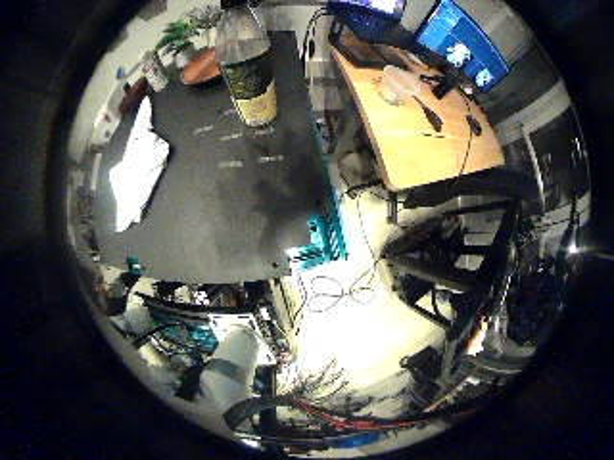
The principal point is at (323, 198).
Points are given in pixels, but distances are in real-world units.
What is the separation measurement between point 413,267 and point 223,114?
0.989 meters

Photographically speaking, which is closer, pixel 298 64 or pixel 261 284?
pixel 298 64

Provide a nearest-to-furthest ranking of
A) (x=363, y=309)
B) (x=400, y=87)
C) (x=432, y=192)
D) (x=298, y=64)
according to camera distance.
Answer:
(x=400, y=87) → (x=298, y=64) → (x=432, y=192) → (x=363, y=309)

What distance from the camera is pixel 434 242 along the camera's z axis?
950 millimetres

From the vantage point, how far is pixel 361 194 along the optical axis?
3.848ft

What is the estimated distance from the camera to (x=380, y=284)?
3.507ft

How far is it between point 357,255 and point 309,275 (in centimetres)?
40.0

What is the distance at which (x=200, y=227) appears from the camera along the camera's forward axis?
8.23 inches

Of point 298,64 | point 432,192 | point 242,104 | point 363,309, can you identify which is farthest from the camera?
point 363,309

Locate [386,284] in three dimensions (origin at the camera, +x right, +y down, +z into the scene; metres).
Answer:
(0.530, 0.787, 1.076)

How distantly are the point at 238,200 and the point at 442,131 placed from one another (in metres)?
0.648

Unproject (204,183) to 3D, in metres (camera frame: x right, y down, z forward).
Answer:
(-0.236, -0.023, 0.225)

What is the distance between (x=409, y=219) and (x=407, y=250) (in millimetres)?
400

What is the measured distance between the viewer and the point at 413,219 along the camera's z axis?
3.993 ft

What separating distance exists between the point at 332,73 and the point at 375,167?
0.809 m

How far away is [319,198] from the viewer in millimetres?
260

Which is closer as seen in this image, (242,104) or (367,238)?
(242,104)

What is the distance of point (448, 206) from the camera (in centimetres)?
134.9

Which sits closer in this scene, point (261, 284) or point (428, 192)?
point (428, 192)

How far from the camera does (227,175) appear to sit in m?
0.237

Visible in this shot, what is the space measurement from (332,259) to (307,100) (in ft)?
1.154

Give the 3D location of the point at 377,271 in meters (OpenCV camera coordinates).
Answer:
(0.430, 0.644, 1.089)

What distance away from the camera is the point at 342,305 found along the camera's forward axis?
0.988m
